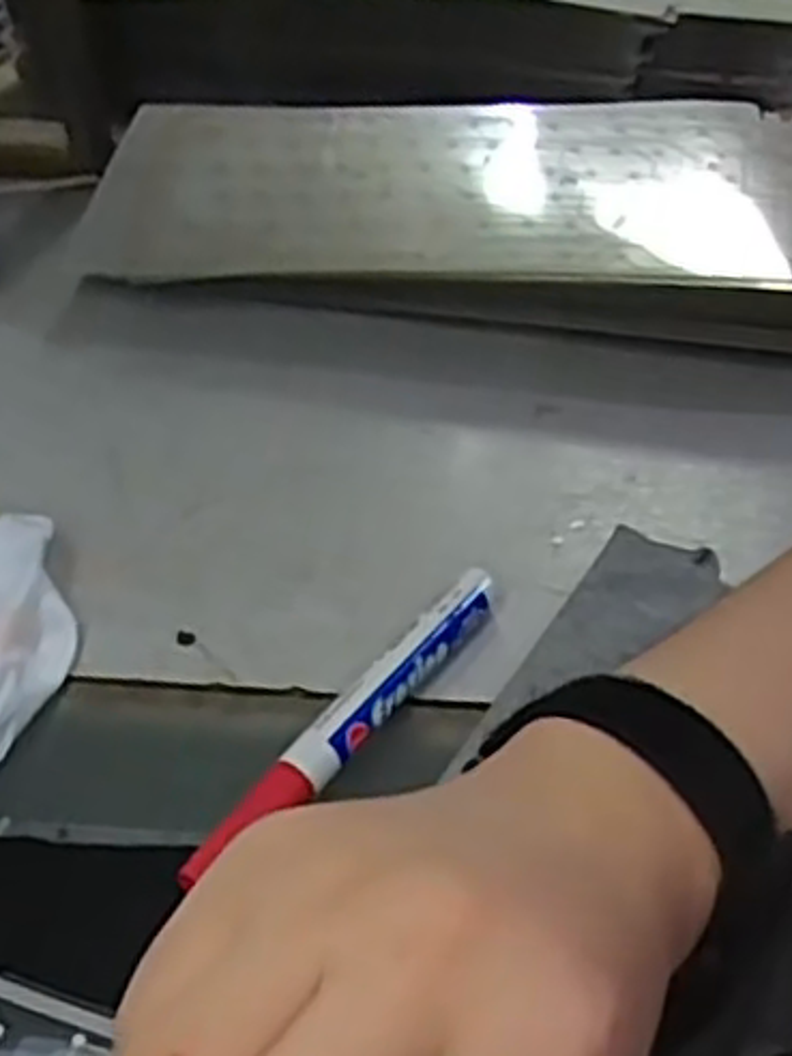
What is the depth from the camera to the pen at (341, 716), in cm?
39.5
